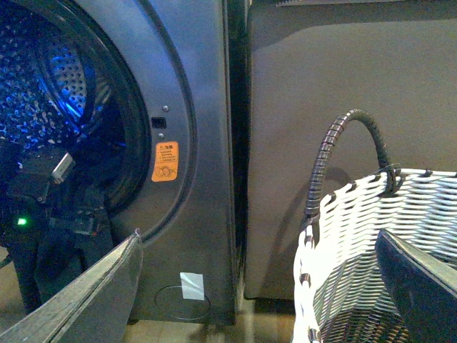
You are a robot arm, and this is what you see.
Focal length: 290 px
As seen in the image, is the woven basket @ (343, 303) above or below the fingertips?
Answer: below
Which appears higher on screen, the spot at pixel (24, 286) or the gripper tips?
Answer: the gripper tips
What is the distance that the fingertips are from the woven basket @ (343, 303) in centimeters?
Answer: 39.1
